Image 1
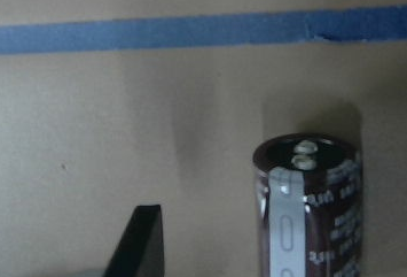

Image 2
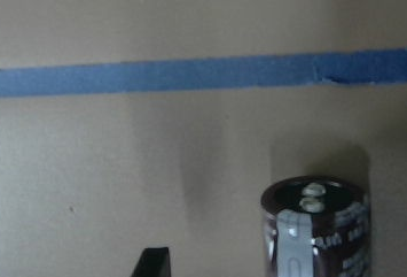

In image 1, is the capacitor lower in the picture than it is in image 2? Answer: no
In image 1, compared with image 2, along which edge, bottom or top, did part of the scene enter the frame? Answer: bottom
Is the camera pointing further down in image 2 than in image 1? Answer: no
